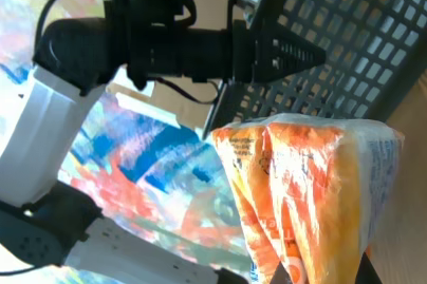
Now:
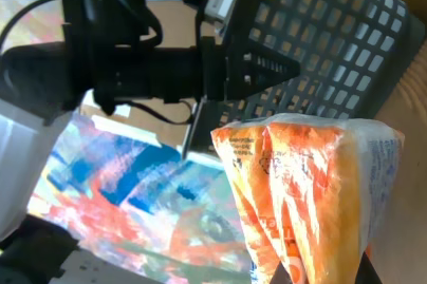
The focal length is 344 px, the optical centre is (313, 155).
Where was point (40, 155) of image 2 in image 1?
[75, 124]
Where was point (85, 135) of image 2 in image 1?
[108, 112]
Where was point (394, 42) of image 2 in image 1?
[418, 38]
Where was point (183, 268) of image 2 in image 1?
[193, 248]
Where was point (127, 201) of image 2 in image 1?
[144, 178]
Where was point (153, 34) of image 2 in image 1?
[187, 14]
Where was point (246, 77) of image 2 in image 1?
[274, 62]
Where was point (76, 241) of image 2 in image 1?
[100, 209]
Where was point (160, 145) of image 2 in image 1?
[179, 126]
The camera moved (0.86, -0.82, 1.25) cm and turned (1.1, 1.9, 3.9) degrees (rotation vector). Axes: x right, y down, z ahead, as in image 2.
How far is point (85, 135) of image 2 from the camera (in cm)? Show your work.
In image 1: (108, 112)
Lens distortion: small
Without the rotation = (108, 112) rotated by (-1.1, -1.9, -3.9) degrees = (90, 133)
Disparity in x = 90 − 85 = 5 px, too small to triangulate
Depth by eye ≈ 100.1 cm
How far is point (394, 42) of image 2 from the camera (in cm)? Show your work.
In image 1: (418, 38)
Lens distortion: small
Without the rotation = (418, 38) rotated by (-1.1, -1.9, -3.9) degrees = (397, 40)
Disparity in x = 397 − 394 = 3 px, too small to triangulate
Depth by eye ≈ 50.8 cm
